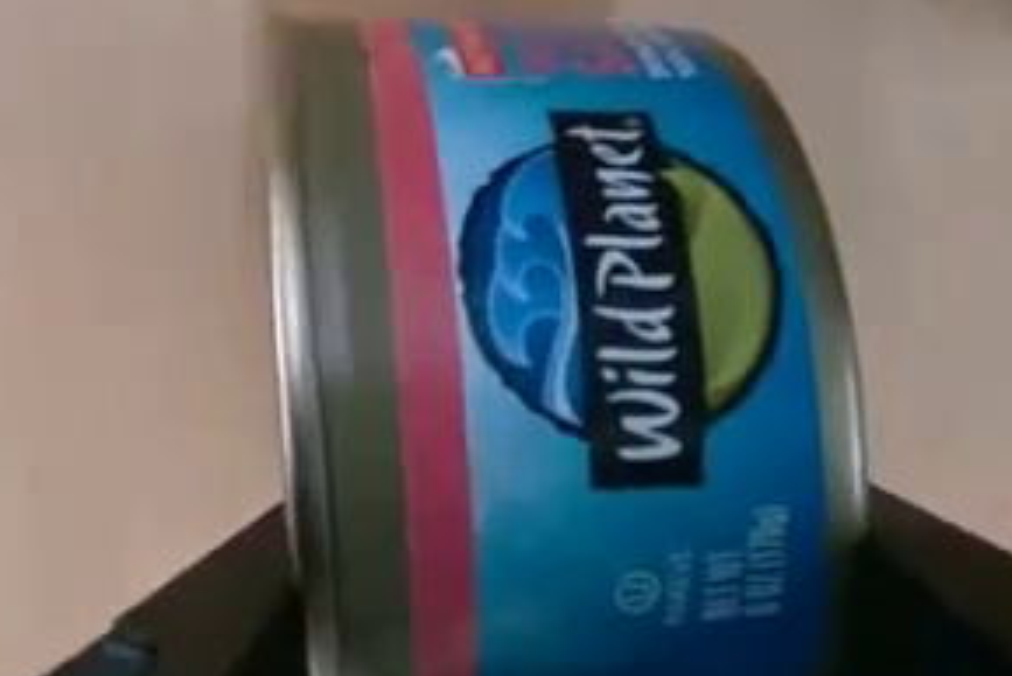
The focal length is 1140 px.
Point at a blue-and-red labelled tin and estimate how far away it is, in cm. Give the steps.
Pixel: (579, 495)
Endpoints: (290, 447), (855, 403)
Size in the image = √((855 − 290)² + (447 − 403)²) = 567 px
Real size ≈ 4.3 cm
Depth = focal length × real size / size in the image = 1140 × 4.3 / 567 = 8.6 cm
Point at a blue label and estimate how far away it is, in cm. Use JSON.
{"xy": [632, 309], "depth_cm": 8.2}
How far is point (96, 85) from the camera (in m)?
0.153
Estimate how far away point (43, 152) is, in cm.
15.5
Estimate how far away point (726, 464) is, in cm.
8.2
